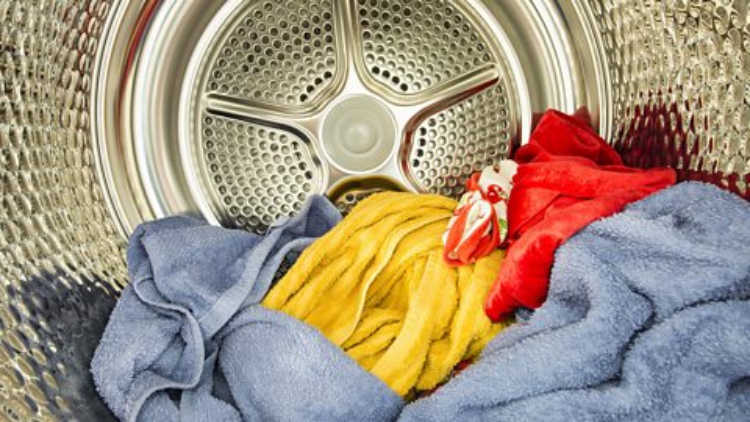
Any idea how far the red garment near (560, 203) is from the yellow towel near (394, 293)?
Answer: 7.3 inches
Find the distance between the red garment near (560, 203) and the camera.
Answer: 38.0 inches
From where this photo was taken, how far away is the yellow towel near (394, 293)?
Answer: 41.1 inches
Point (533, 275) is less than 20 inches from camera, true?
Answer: No
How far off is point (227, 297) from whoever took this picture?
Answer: 39.5 inches
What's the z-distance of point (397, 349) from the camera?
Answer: 37.8 inches
